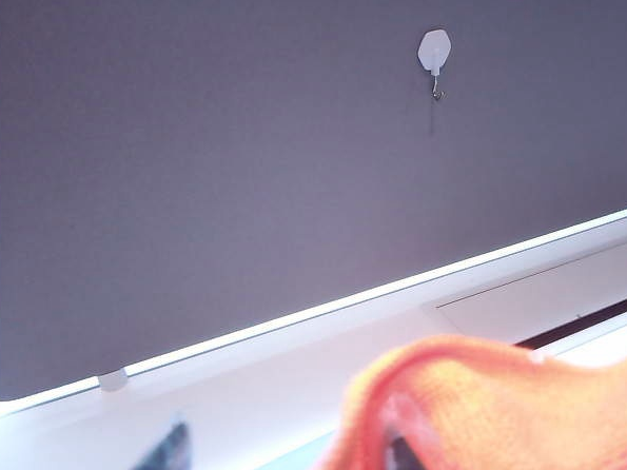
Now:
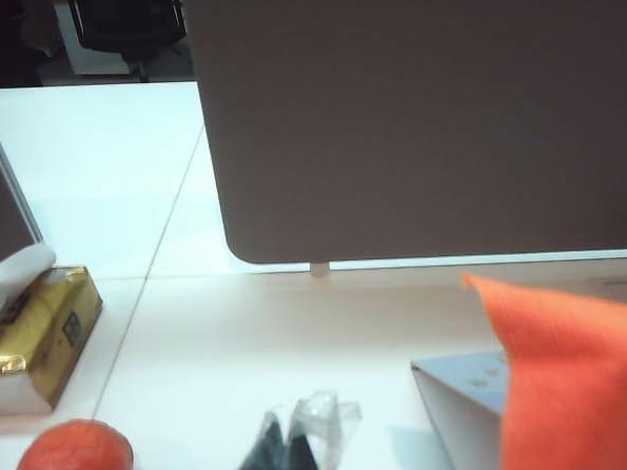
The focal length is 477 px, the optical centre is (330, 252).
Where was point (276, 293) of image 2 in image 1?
[52, 432]
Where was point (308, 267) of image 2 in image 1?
[96, 381]
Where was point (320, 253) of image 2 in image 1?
[106, 360]
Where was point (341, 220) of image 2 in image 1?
[122, 313]
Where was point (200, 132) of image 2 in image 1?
out of view
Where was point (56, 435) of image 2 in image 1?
out of view
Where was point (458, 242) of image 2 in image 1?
[279, 301]
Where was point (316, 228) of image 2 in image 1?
[88, 331]
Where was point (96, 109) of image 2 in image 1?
out of view
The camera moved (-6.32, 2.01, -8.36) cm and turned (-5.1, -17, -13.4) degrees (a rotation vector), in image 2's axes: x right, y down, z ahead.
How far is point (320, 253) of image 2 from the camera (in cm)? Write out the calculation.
Match in image 1: (106, 360)
Lens distortion: small
Without the rotation = (106, 360) rotated by (5.1, 17, 13.4) degrees = (250, 275)
Disparity in x = 250 − 320 = -70 px
Pixels from centre = 250 − 330 = -80 px
Depth = (focal length × move right − pixels from centre × move ahead) / disparity = (477 × (-6.32) − (-80) × (-8.36)) / (-70) = (-3014.64 − 668.8) / (-70) = -3683.44 / (-70) = 52.6 cm
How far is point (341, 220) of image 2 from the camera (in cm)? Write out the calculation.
Match in image 1: (122, 313)
Lens distortion: small
Without the rotation = (122, 313) rotated by (5.1, 17, 13.4) degrees = (272, 237)
Disparity in x = 272 − 341 = -69 px
Pixels from centre = 272 − 330 = -58 px
Depth = (focal length × move right − pixels from centre × move ahead) / disparity = (477 × (-6.32) − (-58) × (-8.36)) / (-69) = (-3014.64 − 484.88) / (-69) = -3499.52 / (-69) = 50.7 cm
